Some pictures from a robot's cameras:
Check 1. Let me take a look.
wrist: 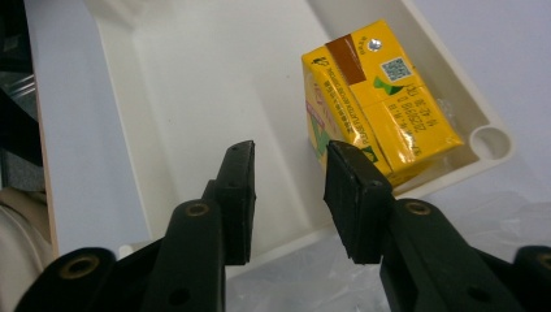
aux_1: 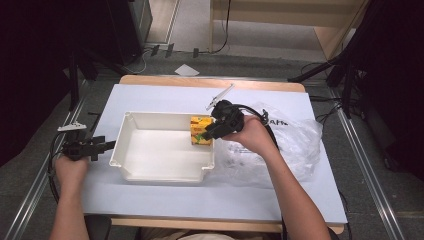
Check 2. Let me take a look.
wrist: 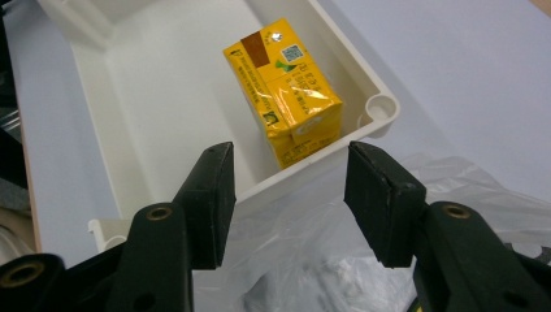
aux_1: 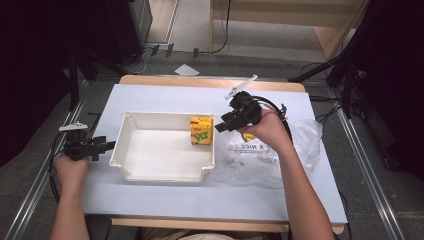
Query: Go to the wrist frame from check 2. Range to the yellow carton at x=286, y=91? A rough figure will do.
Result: 141 mm
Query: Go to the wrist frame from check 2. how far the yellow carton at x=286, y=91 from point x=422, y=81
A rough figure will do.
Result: 168 mm
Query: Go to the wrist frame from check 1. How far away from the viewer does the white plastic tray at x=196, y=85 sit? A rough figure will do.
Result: 254 mm
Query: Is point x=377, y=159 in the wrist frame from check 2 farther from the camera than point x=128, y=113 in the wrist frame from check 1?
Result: nope
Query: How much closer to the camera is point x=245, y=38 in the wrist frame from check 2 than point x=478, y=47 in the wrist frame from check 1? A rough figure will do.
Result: 69 mm
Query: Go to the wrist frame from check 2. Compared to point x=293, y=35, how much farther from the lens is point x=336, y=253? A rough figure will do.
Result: 56 mm
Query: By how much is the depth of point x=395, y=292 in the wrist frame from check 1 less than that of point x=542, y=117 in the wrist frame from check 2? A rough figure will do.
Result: 155 mm
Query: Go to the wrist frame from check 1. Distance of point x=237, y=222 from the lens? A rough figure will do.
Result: 76 mm
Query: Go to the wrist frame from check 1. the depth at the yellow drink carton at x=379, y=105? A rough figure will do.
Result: 111 mm
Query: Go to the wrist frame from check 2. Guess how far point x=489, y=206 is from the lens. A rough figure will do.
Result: 199 mm
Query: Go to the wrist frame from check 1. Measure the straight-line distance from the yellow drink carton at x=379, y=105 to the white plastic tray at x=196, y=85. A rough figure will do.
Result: 187 mm
